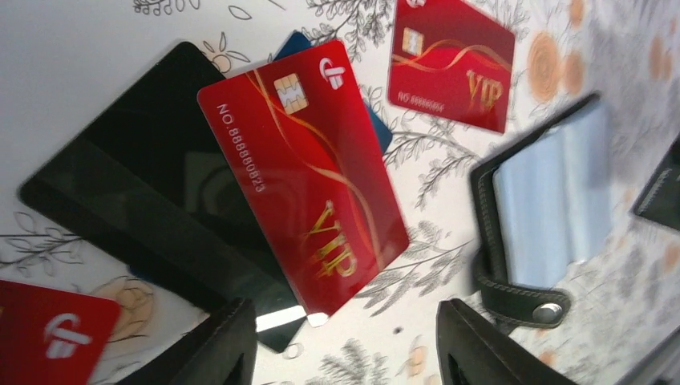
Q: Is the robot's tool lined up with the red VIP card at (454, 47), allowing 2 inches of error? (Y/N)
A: N.
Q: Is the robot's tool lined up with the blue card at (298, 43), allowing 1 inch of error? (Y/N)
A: N.
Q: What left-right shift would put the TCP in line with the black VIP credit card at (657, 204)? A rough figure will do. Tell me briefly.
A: Estimate: 7 inches to the right.
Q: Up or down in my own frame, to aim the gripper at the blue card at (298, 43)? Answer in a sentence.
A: Move up.
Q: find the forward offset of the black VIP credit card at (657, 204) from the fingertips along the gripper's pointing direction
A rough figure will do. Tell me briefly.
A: The black VIP credit card at (657, 204): 4 inches.
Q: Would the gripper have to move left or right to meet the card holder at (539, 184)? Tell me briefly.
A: My answer: right.
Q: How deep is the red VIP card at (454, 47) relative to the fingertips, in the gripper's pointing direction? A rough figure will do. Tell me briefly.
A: Looks like 4 inches.
